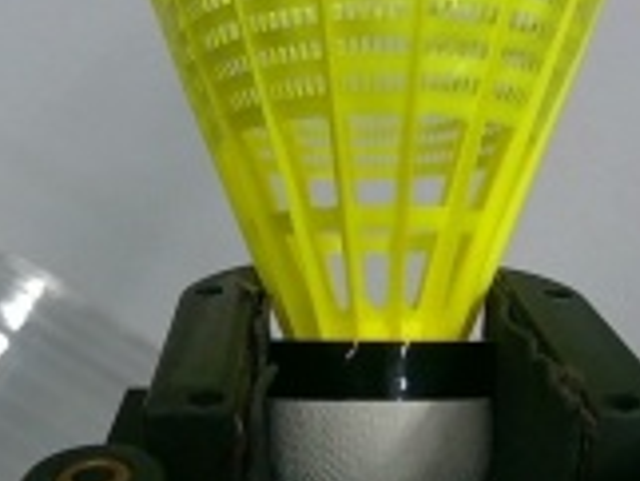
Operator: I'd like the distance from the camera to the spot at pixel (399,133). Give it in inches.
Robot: 3.0 in
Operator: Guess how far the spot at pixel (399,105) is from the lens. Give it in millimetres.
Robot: 76 mm
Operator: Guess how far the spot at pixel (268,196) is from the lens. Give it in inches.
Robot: 3.2 in
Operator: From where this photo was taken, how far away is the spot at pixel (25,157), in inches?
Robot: 13.3 in
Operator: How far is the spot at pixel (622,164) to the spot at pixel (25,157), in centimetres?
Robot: 24.0 cm
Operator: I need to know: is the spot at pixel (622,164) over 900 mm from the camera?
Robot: No
